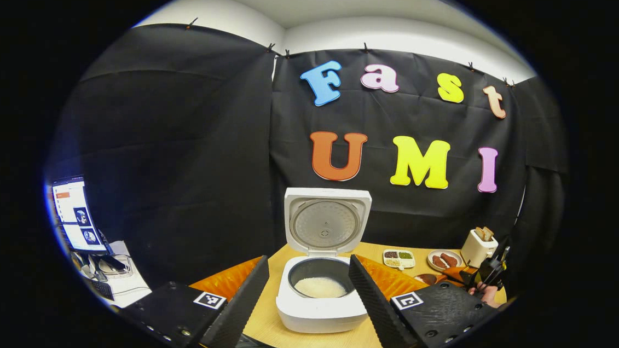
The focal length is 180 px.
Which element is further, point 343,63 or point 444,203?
point 343,63

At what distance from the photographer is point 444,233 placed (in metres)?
0.724

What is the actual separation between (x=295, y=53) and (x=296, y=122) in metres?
0.615

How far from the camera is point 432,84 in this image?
2.253ft

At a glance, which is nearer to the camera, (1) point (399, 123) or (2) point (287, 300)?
(2) point (287, 300)

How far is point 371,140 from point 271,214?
0.764 metres

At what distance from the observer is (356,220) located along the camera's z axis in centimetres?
44.5

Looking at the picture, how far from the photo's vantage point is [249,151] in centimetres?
89.9

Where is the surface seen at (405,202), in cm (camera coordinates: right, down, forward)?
(50.7, 16.7, 80.9)

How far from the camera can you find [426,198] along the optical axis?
2.519ft

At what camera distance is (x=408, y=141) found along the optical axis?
0.792 metres

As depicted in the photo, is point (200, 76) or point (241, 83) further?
point (241, 83)

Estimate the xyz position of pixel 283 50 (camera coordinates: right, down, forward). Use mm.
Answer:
(-195, -1004, 941)

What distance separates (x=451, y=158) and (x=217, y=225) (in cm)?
128.8

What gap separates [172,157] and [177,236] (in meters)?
0.395

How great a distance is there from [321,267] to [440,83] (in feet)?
3.911

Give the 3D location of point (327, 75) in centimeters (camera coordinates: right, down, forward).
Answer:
(10.2, -66.7, 88.7)

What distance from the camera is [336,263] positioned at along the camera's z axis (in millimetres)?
463

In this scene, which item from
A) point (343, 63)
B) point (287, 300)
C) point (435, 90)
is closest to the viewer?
point (287, 300)

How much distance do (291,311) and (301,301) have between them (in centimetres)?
4.0

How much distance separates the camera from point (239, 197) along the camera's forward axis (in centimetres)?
86.6

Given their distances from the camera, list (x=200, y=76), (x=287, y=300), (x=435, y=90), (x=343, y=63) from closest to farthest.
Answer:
(x=287, y=300) → (x=200, y=76) → (x=435, y=90) → (x=343, y=63)

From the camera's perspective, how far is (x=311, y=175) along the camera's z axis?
0.966 meters
